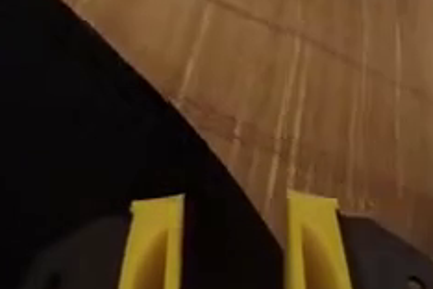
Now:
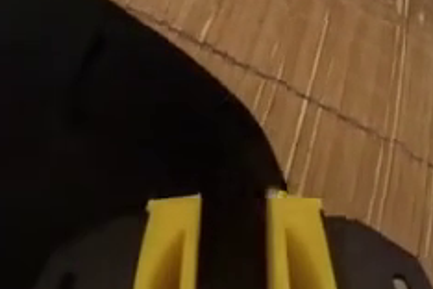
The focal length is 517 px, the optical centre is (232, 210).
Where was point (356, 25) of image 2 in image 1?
out of view
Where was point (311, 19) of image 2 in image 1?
out of view
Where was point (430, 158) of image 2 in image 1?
[395, 79]
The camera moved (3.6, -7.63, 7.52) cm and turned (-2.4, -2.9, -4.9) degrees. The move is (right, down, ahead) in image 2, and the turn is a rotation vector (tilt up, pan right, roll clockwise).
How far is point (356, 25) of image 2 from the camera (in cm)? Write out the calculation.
Same point in image 1: out of view, so can't triangulate
Estimated depth ≈ 32.9 cm
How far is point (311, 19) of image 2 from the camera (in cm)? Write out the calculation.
Same point in image 1: out of view, so can't triangulate
Estimated depth ≈ 31.5 cm
